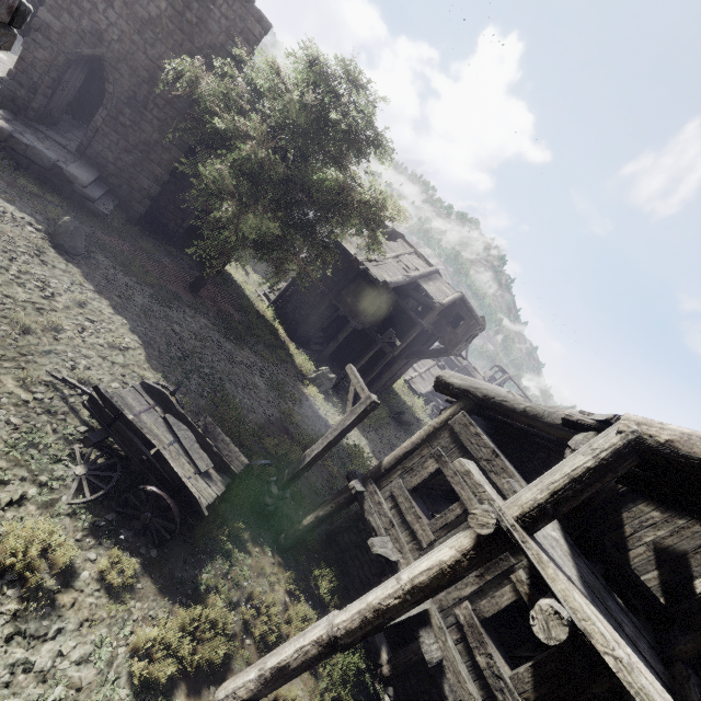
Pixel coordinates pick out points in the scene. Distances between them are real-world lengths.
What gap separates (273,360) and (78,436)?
10.7m

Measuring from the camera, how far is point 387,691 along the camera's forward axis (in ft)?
27.5

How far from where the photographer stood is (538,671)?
205 inches

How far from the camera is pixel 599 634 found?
10.4 feet

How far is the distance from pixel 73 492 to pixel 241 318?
13579 mm

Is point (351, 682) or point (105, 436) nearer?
point (105, 436)

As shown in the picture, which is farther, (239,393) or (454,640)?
(239,393)

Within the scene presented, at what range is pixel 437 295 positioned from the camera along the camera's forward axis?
22.4m

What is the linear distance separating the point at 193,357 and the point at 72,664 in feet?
28.6

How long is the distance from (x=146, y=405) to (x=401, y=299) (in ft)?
58.0

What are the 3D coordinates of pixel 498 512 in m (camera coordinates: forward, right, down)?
(3.96, 1.68, 1.83)

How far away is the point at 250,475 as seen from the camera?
920 cm

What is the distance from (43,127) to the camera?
14969 mm

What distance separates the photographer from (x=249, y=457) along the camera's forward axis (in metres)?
10.5

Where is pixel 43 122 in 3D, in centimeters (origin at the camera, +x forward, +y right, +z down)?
(1502, -1316, -978)

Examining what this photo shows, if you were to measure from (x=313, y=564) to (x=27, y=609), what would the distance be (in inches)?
248

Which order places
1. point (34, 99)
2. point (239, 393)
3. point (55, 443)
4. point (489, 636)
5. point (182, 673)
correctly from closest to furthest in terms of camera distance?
point (182, 673), point (489, 636), point (55, 443), point (239, 393), point (34, 99)

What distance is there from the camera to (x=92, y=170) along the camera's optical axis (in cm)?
1557

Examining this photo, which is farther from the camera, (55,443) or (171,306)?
(171,306)

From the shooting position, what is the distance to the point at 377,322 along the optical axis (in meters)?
24.0

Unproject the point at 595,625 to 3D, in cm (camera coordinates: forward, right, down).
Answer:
(320, 224, 252)

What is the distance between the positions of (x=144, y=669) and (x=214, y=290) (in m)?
16.6

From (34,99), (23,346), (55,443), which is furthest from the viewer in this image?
(34,99)
